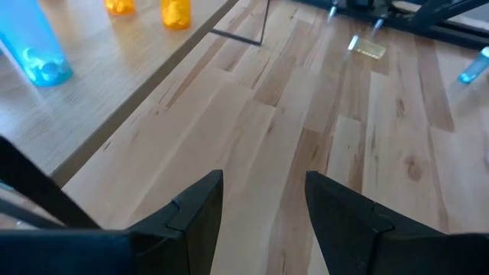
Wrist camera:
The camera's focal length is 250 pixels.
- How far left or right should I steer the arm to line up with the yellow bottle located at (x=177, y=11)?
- 6.4 cm left
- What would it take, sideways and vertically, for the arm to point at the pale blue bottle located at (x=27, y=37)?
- 12.5 cm left, 6.2 cm up
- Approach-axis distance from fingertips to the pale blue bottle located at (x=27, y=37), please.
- Around 4.2 cm
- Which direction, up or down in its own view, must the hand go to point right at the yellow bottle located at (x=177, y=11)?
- Up
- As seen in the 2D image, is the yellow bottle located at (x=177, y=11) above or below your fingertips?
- Above
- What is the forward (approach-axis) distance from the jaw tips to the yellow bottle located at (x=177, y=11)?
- Around 11.6 cm
